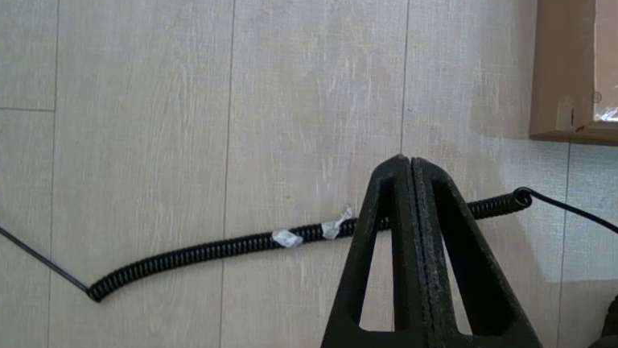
**Question:** Please report the distance between the lens and point [16, 141]. Tell me briefly.
**Answer:** The image puts point [16, 141] at a depth of 66.2 centimetres.

**Question:** Please give distance of point [92, 318] from point [519, 175]. Tell me briefly.
**Answer:** Straight-line distance, point [92, 318] to point [519, 175]: 55.7 centimetres.

**Question:** Find the distance between point [615, 246] and the camera. Tell me briefly.
**Answer:** Judging by eye, point [615, 246] is 60.7 centimetres from the camera.

**Question:** How far is point [92, 113] from point [615, 246]? Tell me briefly.
**Answer:** The distance separating point [92, 113] and point [615, 246] is roughly 65.4 centimetres.

**Question:** Would point [92, 113] be more than 100 centimetres from the camera in this shot? Yes or no?
**Answer:** No

